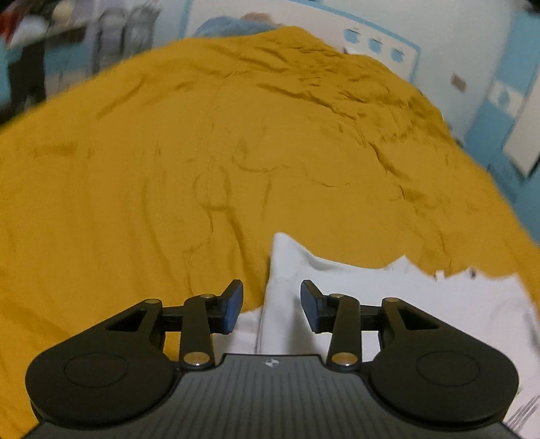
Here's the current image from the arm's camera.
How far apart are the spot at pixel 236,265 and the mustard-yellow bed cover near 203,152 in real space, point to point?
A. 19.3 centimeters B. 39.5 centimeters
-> A. 19.3 centimeters
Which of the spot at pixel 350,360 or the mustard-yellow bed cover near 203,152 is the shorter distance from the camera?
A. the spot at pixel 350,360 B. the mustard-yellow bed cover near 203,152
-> A. the spot at pixel 350,360
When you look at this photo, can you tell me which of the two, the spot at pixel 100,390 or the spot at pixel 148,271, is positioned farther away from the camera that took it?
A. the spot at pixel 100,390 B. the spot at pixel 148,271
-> B. the spot at pixel 148,271
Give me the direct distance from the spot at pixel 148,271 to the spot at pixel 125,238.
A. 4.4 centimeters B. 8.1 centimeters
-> A. 4.4 centimeters
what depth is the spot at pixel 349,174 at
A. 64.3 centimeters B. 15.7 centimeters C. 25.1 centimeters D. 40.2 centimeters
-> D. 40.2 centimeters
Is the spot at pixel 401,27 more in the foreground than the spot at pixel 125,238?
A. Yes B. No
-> B. No
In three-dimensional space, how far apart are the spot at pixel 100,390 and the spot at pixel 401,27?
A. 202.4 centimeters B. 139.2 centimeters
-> A. 202.4 centimeters
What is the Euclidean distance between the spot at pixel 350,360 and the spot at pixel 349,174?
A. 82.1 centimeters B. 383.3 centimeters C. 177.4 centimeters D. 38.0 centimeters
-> D. 38.0 centimeters
